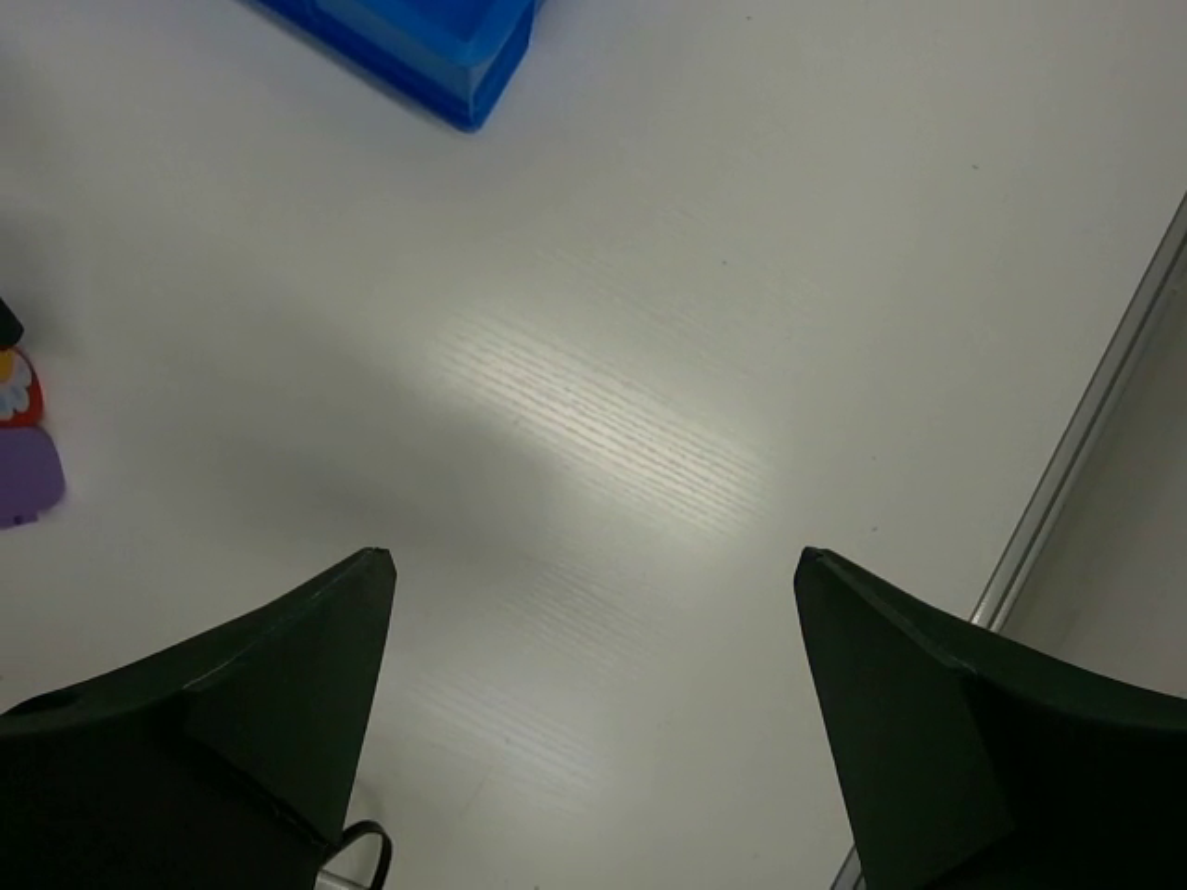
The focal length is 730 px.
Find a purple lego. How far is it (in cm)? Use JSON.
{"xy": [30, 468], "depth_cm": 32.3}
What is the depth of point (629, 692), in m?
0.40
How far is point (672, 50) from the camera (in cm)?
37.8
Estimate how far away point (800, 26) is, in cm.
38.9
